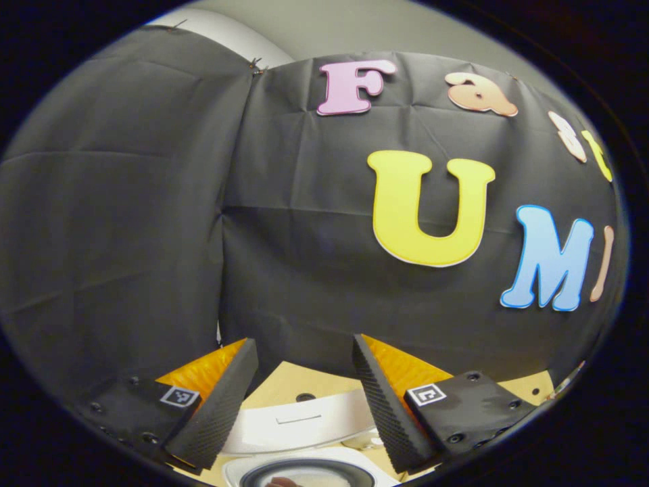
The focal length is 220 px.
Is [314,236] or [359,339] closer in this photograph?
[359,339]

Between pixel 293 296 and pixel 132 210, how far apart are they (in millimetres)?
571

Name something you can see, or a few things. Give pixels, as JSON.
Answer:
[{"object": "rice cooker", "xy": [301, 450]}]

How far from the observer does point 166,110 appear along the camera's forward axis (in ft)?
1.36

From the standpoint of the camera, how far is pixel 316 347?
641mm

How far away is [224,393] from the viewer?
0.07 m

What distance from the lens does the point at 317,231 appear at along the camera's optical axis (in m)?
0.61

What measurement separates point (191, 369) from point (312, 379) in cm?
65.4

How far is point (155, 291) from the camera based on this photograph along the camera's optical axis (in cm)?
49.5

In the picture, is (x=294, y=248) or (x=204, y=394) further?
(x=294, y=248)

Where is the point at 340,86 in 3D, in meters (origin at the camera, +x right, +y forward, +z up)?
(0.077, 0.575, 0.633)

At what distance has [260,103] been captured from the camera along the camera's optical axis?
26.49 inches

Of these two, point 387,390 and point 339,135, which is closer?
point 387,390

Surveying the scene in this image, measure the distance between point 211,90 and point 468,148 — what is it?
89.3 cm

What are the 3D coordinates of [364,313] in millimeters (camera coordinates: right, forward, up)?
(119, 582, -226)

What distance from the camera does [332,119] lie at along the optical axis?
1.940 feet

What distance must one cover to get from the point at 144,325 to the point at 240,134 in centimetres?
84.2

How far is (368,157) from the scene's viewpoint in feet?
1.84
